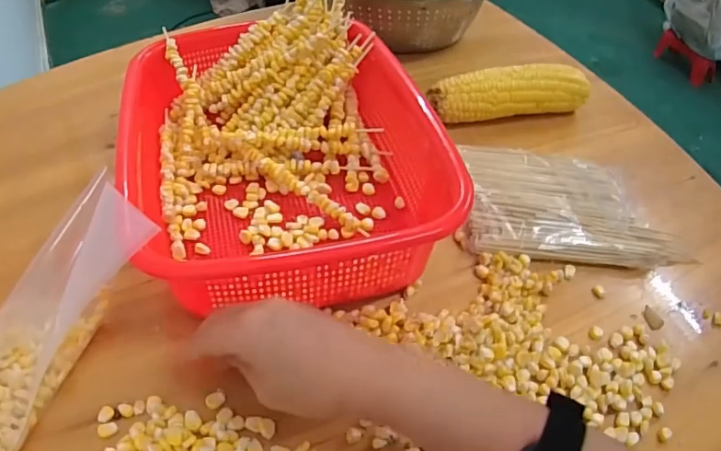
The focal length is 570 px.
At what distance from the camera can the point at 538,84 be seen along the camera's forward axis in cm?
57.8

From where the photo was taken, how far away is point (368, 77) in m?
0.532

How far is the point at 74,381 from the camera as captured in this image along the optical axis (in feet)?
1.155

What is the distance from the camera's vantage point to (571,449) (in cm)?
23.9

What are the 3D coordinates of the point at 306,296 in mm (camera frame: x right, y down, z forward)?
(-37, 49, 391)

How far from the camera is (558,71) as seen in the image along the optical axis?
0.589 metres

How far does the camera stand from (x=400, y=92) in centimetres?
47.7

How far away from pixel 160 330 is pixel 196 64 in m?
0.278

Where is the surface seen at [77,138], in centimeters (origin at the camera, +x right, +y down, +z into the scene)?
(-30.8, -10.5, 57.2)

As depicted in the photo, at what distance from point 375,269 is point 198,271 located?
0.131 m

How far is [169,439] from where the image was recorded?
313mm

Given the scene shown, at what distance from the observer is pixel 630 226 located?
18.32 inches

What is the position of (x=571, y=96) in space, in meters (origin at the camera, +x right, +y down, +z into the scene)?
(0.244, -0.148, 0.599)

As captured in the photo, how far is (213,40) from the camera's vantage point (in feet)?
1.779

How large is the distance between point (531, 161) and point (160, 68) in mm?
367

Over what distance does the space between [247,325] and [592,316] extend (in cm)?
28.3
